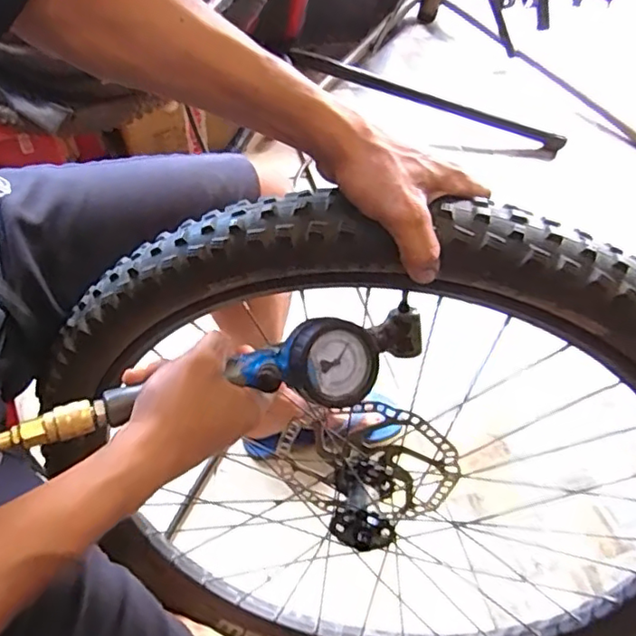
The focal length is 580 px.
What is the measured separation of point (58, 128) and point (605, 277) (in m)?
0.988

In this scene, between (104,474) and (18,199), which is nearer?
(104,474)

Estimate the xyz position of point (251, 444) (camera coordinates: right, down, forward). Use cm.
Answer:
(-11.3, 19.9, 96.0)

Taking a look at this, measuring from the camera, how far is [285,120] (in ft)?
1.268

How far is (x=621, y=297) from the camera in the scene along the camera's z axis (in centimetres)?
42.2

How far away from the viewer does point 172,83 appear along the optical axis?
369 mm

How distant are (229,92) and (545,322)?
11.15 inches

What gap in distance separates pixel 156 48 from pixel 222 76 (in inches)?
1.80

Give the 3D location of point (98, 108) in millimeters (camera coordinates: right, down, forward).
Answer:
(-441, -421, 1086)

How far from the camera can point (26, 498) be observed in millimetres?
339

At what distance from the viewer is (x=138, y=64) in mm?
357

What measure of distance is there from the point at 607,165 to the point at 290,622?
1332 mm

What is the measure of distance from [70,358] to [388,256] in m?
0.307

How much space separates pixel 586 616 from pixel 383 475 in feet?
0.862

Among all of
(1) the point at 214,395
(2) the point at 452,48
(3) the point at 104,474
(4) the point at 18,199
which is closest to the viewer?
(3) the point at 104,474

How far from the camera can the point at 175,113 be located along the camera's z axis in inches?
45.48

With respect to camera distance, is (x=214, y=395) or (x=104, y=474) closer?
(x=104, y=474)

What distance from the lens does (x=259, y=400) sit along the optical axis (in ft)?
1.403

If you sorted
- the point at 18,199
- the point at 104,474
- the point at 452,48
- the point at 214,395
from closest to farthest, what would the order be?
the point at 104,474
the point at 214,395
the point at 18,199
the point at 452,48

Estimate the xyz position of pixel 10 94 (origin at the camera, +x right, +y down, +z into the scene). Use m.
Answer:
(-0.593, -0.431, 1.021)

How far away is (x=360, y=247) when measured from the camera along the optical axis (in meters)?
0.413

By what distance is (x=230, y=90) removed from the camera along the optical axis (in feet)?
1.224

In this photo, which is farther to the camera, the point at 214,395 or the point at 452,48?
the point at 452,48
